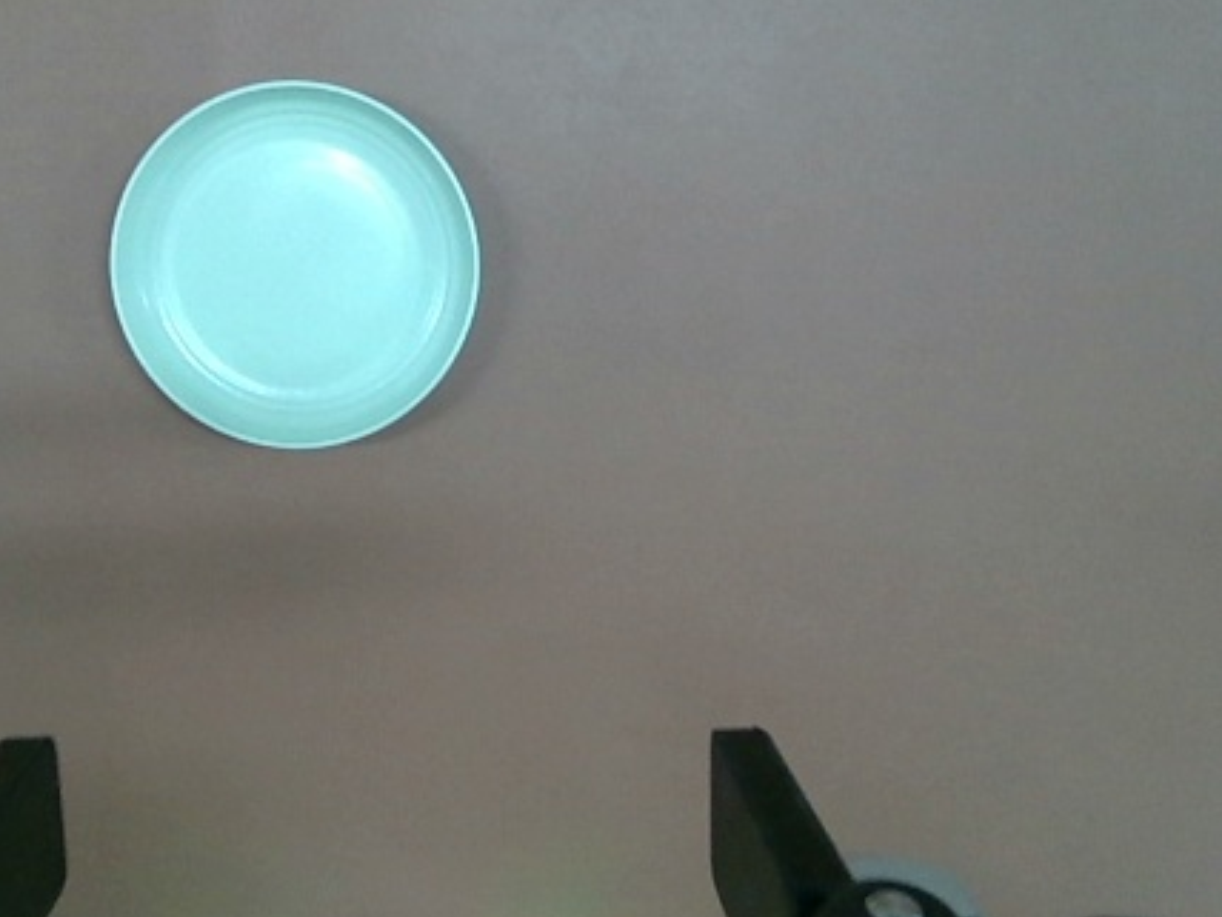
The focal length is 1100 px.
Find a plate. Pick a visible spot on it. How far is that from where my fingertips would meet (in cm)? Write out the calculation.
Where the fingertips would meet: at (397, 723), depth: about 15.5 cm
Plate: at (292, 235), depth: about 60.7 cm
Forward = object depth - fingertip depth = 60.7 - 15.5 = 45.2 cm
Right of the fingertips: about -8.6 cm
Down from the fingertips: about -11.4 cm
Total distance = sqrt(forward^2 + right^2 + down^2) = sqrt(45.2^2 + (-8.6)^2 + (-11.4)^2) = 47.4 cm
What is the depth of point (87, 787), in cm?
65.7
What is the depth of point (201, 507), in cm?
63.6
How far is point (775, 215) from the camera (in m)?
0.628
